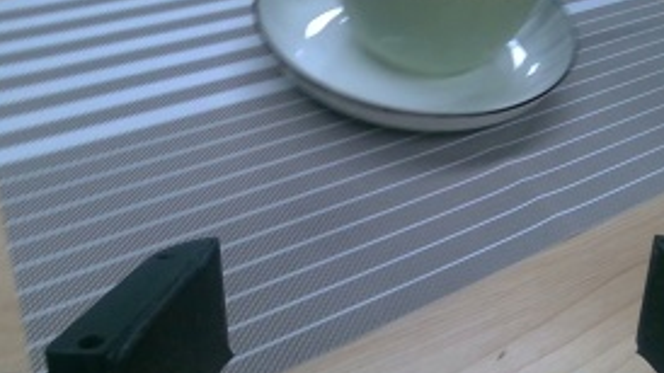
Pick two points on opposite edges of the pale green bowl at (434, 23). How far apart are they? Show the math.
True size ~ 9.2 cm
Opposite edges: (345, 9), (531, 9)
Size in the image = 531 - 345 = 186 px
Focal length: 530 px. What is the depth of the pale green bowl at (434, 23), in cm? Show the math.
Depth = focal length * true size / size in the image = 530 * 9.2 / 186 = 26.2 cm
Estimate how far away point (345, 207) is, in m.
0.24
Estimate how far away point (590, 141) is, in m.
0.29
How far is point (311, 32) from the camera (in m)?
0.31
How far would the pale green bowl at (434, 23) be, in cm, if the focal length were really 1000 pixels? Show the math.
Depth = focal length * true size / size in the image = 1000 * 9.2 / 186 = 49.5 cm
